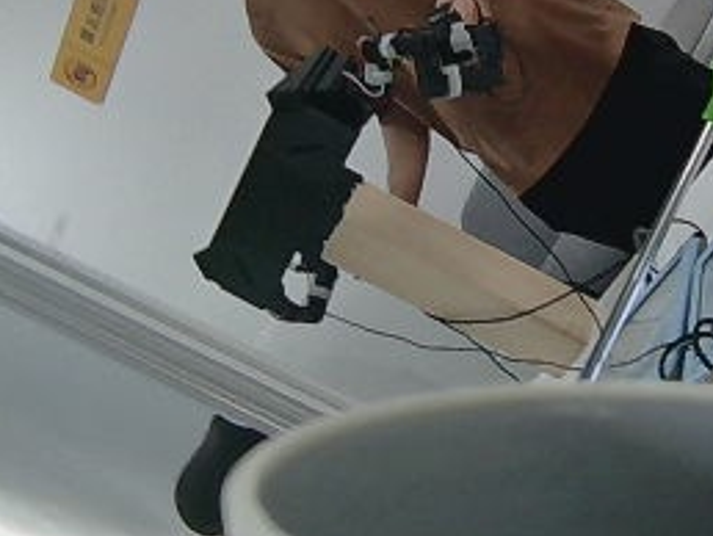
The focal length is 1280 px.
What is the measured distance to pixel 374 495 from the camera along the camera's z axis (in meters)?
0.151

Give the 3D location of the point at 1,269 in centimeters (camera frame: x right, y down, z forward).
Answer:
(-28.6, 0.0, 109.0)

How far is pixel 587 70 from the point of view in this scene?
2.047 metres

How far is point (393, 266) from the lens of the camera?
1839 mm

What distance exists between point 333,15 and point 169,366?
1.203m

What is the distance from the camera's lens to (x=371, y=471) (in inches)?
5.92

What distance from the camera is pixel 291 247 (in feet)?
6.127

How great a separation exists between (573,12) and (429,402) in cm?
198.0

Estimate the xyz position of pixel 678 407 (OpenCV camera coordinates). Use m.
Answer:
(0.040, 0.017, 0.155)

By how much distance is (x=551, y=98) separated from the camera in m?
2.063

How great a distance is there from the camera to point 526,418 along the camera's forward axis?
156 millimetres

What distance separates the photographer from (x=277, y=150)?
175.8 cm

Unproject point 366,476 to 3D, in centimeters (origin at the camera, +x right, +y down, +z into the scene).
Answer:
(0.1, 2.4, 15.0)

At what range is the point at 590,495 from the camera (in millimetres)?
160
